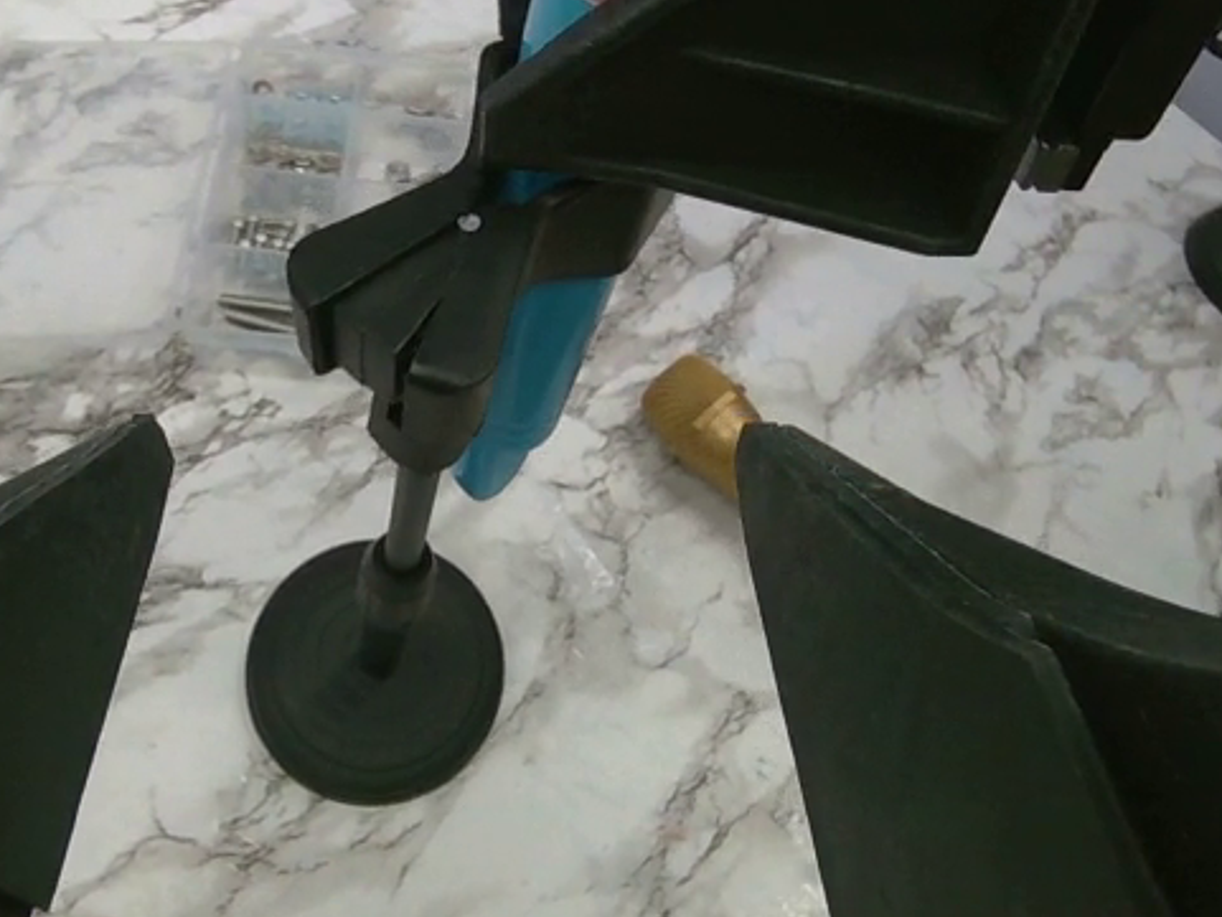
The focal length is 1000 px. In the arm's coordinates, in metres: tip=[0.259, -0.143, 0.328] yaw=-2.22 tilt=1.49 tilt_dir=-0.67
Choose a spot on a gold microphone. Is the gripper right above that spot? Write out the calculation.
Gold microphone: at (699, 410)
Spot straight below the gripper: (376, 805)
Gap right in the image ≈ 0.141 m
Gap up in the image ≈ 0.168 m
Image right, in the arm's axes = (cos(yaw), sin(yaw)) = (cos(-2.22), sin(-2.22)) = (-0.605, -0.797)
Image up, in the arm's axes = (-sin(yaw), cos(yaw)) = (0.797, -0.605)
Move = gap right × image right + gap up × image up = 0.141 × (-0.605, -0.797) + 0.168 × (0.797, -0.605) = (0.049, -0.214) m
Goal = tip + move = (0.259, -0.143) + (0.049, -0.214) = (0.308, -0.357) m
Length of the move = √(0.049² + (-0.214)²) = 0.220 m
Lined up (within 0.02 m)? 0.220 ≥ 0.02, so no
